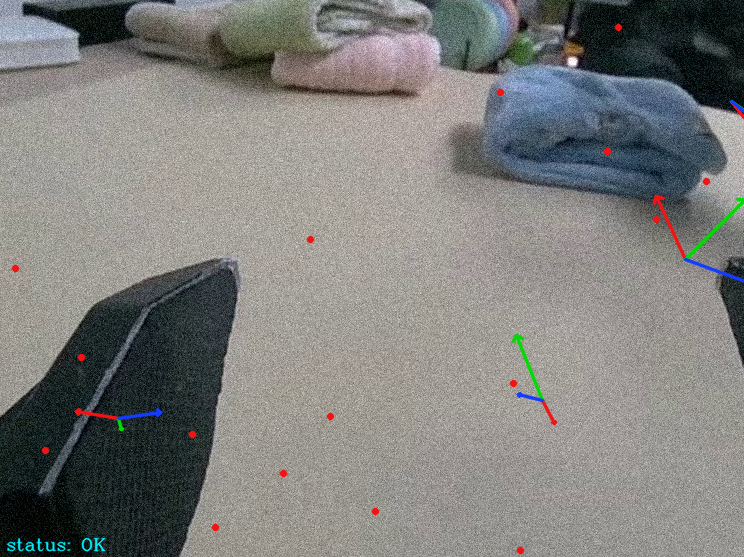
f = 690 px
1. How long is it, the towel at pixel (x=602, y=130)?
Roughly 15.1 cm.
